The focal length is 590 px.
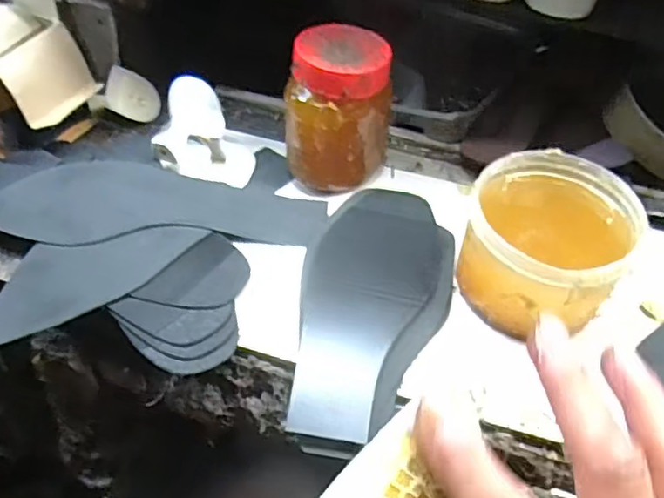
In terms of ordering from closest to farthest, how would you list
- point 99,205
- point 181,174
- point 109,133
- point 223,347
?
1. point 223,347
2. point 99,205
3. point 181,174
4. point 109,133

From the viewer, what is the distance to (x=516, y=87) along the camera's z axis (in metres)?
0.564

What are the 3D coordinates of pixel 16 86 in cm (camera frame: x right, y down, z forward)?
(-23.8, -12.3, 44.8)

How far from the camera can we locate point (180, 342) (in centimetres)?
37.8

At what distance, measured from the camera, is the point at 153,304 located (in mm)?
396

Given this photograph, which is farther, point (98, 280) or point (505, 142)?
point (505, 142)

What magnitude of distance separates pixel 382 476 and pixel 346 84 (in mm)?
270

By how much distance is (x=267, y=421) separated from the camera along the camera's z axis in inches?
15.64

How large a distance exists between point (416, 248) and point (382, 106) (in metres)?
0.110

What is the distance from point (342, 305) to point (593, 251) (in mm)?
160

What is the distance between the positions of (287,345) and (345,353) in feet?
0.122

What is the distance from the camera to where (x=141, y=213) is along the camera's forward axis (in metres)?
0.433

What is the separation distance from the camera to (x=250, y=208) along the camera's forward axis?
0.459m

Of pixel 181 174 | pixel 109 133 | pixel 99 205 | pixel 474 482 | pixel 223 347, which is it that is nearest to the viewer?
pixel 474 482

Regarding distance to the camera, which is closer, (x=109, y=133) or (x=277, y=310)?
(x=277, y=310)

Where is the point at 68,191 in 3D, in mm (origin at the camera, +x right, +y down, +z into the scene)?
(-195, -42, 437)

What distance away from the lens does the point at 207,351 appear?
37.6 cm

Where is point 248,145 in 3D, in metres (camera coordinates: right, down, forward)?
(-0.070, -0.087, 0.501)

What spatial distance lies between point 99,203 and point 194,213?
0.223 feet

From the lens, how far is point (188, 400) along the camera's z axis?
0.409 m

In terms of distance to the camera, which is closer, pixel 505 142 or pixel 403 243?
pixel 403 243

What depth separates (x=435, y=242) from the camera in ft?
1.419

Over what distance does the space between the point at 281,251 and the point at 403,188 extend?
4.70 inches
